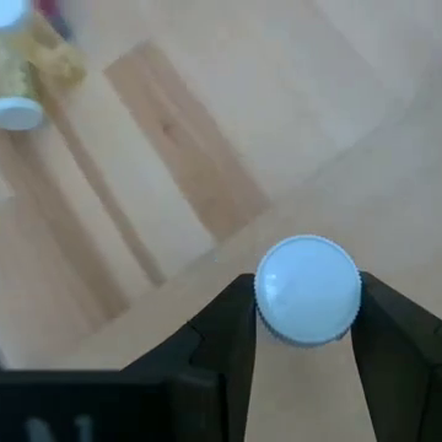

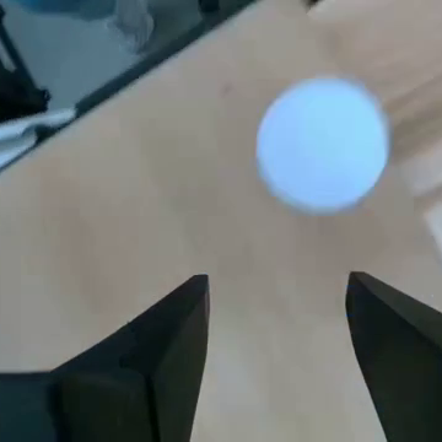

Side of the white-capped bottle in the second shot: right.
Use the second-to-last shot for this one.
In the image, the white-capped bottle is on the right.
